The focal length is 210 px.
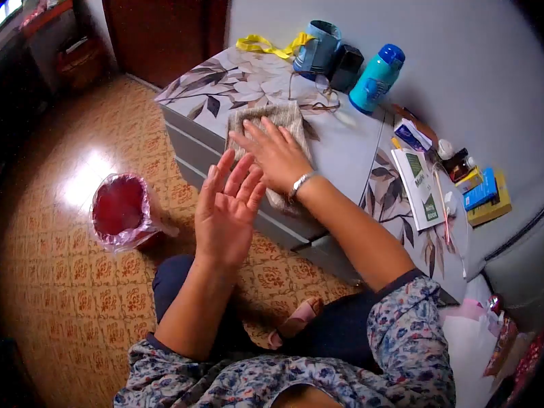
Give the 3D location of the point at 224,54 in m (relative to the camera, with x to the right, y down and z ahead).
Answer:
(-0.128, -0.422, 0.471)

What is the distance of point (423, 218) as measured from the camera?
0.40 metres

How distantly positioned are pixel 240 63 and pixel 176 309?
57.0 cm

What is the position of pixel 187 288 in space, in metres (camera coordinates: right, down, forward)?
(-0.111, 0.114, 0.246)

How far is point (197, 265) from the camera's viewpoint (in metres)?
0.25

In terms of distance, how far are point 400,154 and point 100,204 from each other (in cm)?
87.8

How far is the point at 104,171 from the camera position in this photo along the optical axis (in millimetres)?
752

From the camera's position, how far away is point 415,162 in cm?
45.4

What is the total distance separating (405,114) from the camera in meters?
0.48

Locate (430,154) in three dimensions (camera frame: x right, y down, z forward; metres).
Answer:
(0.505, -0.152, 0.509)

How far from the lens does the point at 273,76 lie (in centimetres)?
46.5

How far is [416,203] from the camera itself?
1.342ft

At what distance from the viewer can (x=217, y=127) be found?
374mm

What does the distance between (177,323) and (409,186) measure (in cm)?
53.8

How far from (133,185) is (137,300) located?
17.78 inches

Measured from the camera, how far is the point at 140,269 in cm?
67.6

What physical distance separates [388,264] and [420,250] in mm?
212

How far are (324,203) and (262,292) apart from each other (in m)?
0.58
